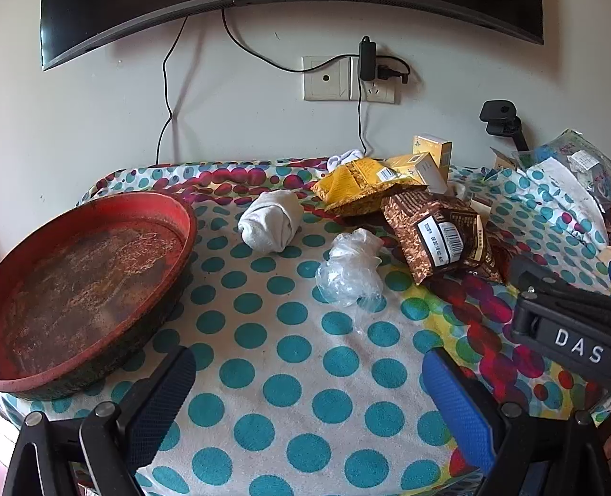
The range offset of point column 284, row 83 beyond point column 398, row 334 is 26.4 centimetres.
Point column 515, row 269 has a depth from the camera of 13.7 centimetres.
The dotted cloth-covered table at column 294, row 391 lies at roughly 16.9 centimetres from the camera.
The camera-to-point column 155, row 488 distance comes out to 11.3 centimetres.
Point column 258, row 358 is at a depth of 19.0 centimetres.
